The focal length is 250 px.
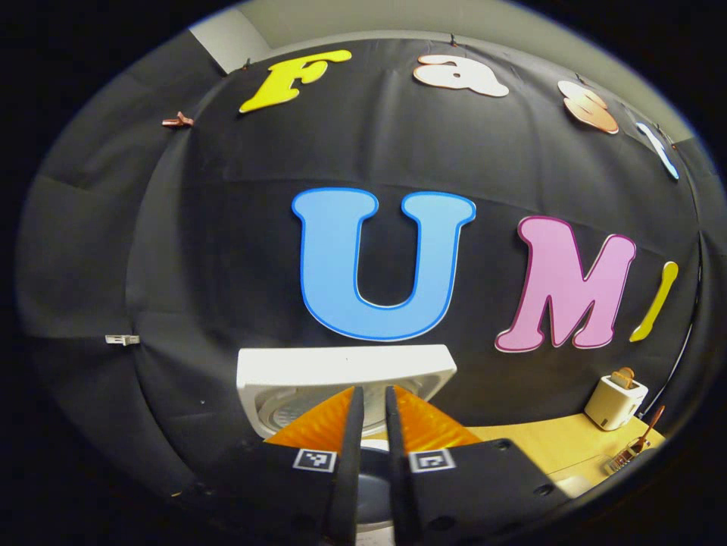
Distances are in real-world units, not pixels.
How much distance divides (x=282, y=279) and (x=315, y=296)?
80 millimetres

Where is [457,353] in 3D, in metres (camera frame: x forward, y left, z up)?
(0.427, -0.183, -0.181)

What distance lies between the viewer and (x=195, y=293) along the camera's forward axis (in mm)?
513

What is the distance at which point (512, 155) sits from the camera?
1.173ft

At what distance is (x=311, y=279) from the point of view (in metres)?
0.458

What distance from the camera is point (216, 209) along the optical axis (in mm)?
482

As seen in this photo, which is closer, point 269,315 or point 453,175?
point 453,175

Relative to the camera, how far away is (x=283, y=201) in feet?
1.485

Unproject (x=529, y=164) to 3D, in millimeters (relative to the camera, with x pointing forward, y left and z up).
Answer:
(351, -326, 247)

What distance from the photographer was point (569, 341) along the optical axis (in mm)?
368

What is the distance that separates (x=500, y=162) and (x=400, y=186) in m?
0.208

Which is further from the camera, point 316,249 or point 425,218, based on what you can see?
point 316,249

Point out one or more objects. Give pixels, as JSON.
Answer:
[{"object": "raised lid", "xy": [345, 371]}]

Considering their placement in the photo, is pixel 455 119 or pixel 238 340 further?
pixel 238 340

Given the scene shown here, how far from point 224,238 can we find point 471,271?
525mm

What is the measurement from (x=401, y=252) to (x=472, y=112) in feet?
1.264

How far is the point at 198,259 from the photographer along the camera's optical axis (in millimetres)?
503

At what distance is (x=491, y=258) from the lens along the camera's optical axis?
39.1cm
